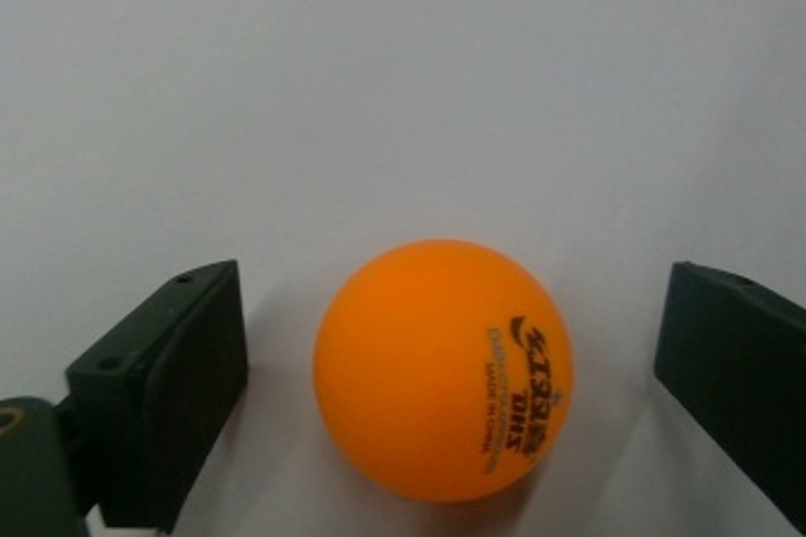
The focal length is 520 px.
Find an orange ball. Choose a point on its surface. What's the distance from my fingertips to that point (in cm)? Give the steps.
Where the fingertips would meet: pixel (444, 292), depth ≈ 11.2 cm
Orange ball: pixel (442, 351), depth ≈ 6.5 cm
Forward = object depth - fingertip depth = 6.5 - 11.2 = -4.7 cm
Right of the fingertips ≈ -0.4 cm
Down from the fingertips ≈ 0.7 cm
Straight-line distance = sqrt(forward^2 + right^2 + down^2) = sqrt((-4.7)^2 + (-0.4)^2 + 0.7^2) = 4.8 cm
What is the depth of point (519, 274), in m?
0.07
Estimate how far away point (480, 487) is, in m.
0.07
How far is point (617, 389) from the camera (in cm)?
10.4
